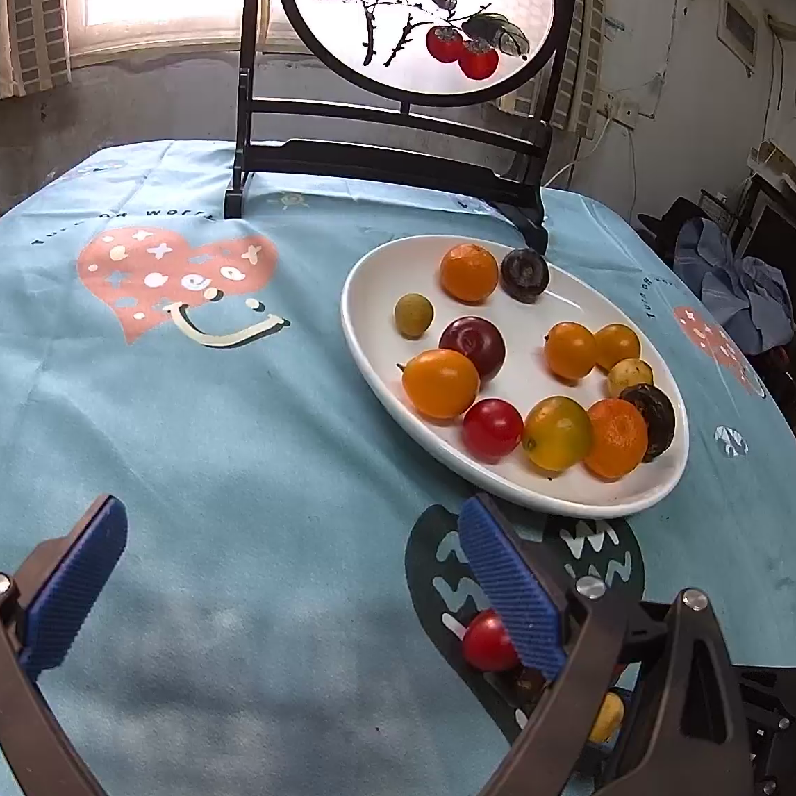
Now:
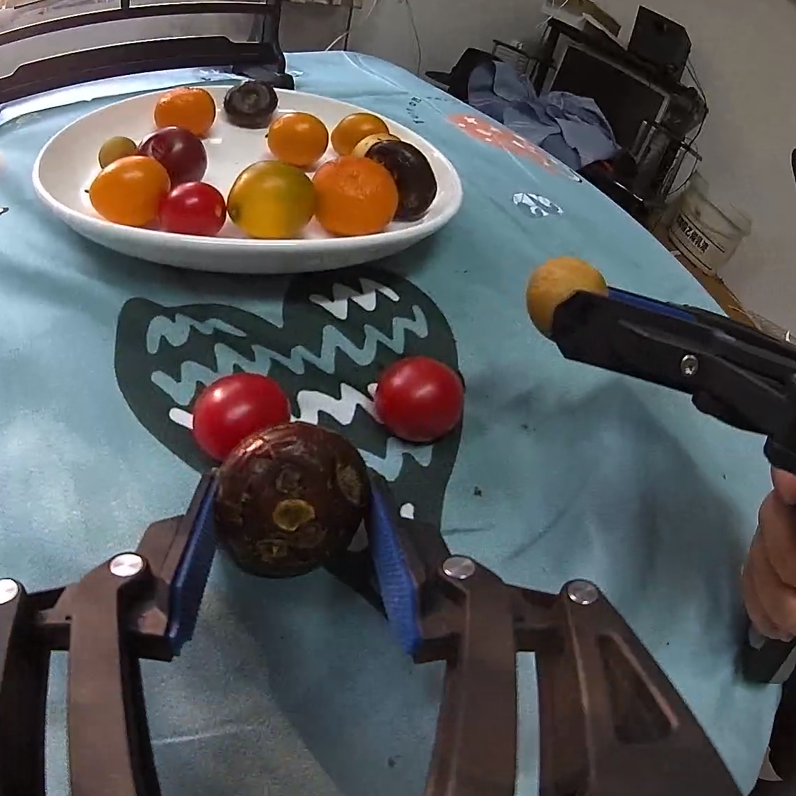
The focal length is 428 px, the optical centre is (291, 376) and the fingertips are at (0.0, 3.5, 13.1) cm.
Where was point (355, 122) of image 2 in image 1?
[615, 335]
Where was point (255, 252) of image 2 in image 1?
[542, 497]
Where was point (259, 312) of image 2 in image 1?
[523, 540]
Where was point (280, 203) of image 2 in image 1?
[567, 445]
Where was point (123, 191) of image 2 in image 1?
[439, 389]
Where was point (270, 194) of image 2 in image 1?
[561, 435]
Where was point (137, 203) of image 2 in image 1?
[449, 405]
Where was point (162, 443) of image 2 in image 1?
[433, 642]
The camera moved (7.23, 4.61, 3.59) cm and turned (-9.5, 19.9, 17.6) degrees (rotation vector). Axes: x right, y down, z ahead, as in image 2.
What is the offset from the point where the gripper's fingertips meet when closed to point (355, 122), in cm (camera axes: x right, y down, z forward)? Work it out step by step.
Same point in image 1: (615, 335)
Lens distortion: too large to triangulate
Depth ≈ 25.8 cm
Right of the camera ≈ 4.5 cm
Down from the camera ≈ -17.7 cm
Offset = (right, down, depth) - fingertips = (4.5, -17.7, 25.8) - (0.0, 3.5, 13.1) = (4.5, -21.2, 12.7) cm
Would closing now pinch that exact spot? no
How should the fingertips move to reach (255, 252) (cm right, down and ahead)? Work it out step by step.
Same point in image 1: (542, 497)
Lens distortion: too large to triangulate
Depth ≈ 15.0 cm
Right of the camera ≈ -1.3 cm
Down from the camera ≈ -4.5 cm
Offset = (right, down, depth) - fingertips = (-1.3, -4.5, 15.0) - (0.0, 3.5, 13.1) = (-1.3, -8.0, 1.9) cm
Would closing now pinch that exact spot? no
